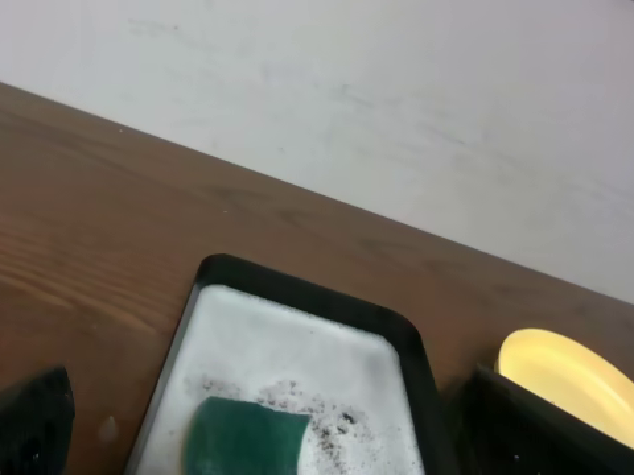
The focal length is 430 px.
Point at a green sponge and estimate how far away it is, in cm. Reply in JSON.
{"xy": [246, 437], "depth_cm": 24.0}
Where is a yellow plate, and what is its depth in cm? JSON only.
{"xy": [546, 362], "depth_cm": 40.7}
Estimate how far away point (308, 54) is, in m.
0.508
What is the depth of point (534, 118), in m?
0.554
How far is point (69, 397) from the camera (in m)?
0.096
